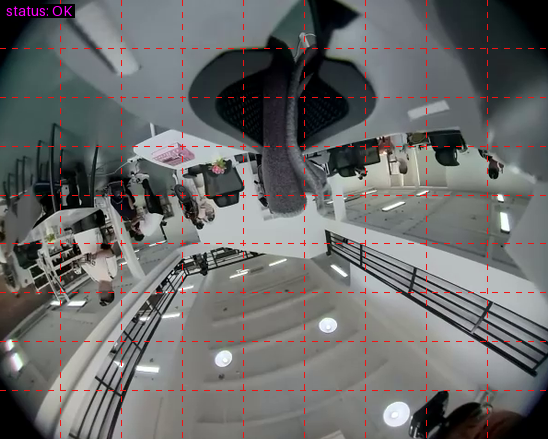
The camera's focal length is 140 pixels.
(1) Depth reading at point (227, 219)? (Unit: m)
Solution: 3.98 m
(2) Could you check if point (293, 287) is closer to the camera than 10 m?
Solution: yes
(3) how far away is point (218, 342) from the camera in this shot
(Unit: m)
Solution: 4.55 m
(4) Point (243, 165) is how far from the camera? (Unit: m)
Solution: 3.71 m
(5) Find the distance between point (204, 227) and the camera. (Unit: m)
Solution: 3.97 m
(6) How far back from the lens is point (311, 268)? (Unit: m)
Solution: 7.07 m
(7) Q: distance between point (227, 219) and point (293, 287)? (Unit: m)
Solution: 5.21 m
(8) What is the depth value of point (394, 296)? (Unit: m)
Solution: 2.44 m
